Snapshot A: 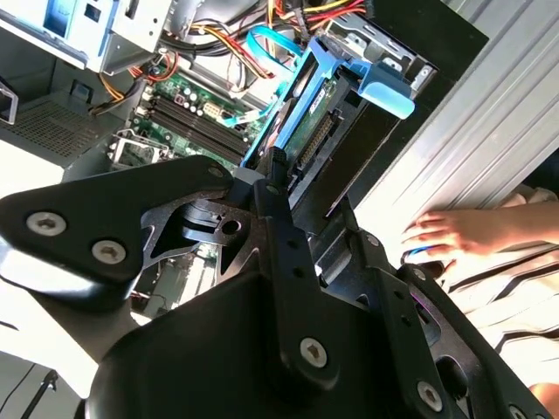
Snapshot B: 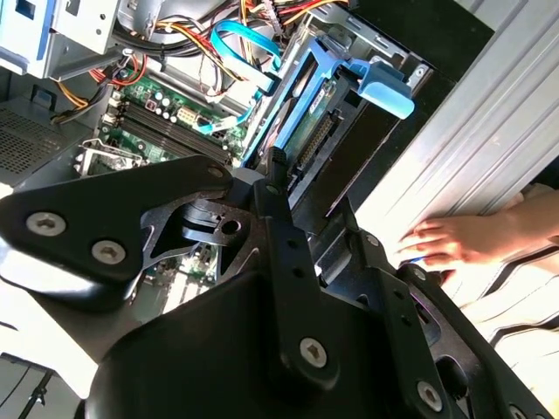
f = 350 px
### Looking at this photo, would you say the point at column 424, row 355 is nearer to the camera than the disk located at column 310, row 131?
yep

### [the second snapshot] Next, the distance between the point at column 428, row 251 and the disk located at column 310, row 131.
385 millimeters

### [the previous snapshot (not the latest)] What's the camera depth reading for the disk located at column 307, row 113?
I'd estimate 153 millimeters.

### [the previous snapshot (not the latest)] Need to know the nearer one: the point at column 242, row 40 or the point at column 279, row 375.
The point at column 279, row 375 is closest.

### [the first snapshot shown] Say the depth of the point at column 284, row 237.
Looks like 93 millimeters.

